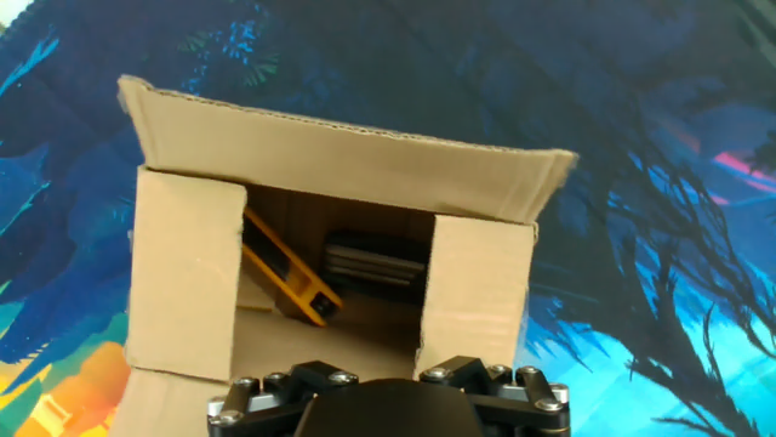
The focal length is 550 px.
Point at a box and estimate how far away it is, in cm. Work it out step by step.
Pixel: (327, 175)
Edges: (133, 257), (529, 268)
Apparent size = sqrt((529 - 133)^2 + (268 - 257)^2) = 396 px
True size ≈ 20.7 cm
Distance = focal length * true size / apparent size = 550 * 20.7 / 396 = 28.8 cm
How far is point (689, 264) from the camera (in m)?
0.447
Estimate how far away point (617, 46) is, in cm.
43.2
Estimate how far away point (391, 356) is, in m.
0.366
